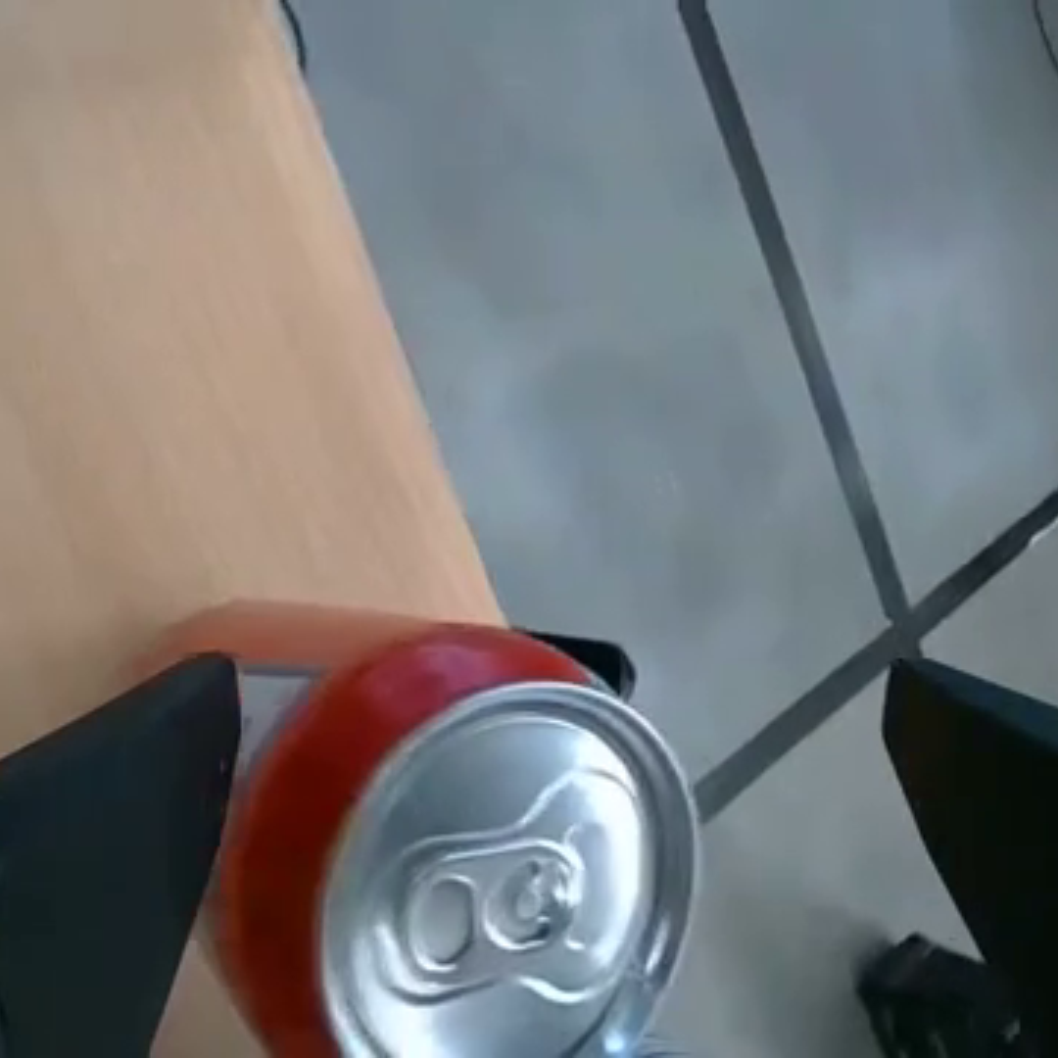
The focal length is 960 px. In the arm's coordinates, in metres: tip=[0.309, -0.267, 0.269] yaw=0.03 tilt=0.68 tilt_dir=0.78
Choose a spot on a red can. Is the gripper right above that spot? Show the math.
Red can: pixel (454, 856)
Where the gripper would land: (555, 686)
Offset right in the picture ≈ -0.014 m
Offset up in the picture ≈ -0.018 m
Picture right, in the arm's axes = (cos(yaw), sin(yaw)) = (cos(0.03), sin(0.03)) = (1.000, 0.030)
Picture up, in the arm's axes = (-sin(yaw), cos(yaw)) = (-0.030, 1.000)
Move = offset right × picture right + offset up × picture up = -0.014 × (1.000, 0.030) + (-0.018) × (-0.030, 1.000) = (-0.013, -0.018) m
Goal = tip + move = (0.309, -0.267) + (-0.013, -0.018) = (0.296, -0.285) m
Length of the move = √((-0.013)² + (-0.018)²) = 0.022 m
Lined up (within 0.02 m)? 0.022 ≥ 0.02, so no
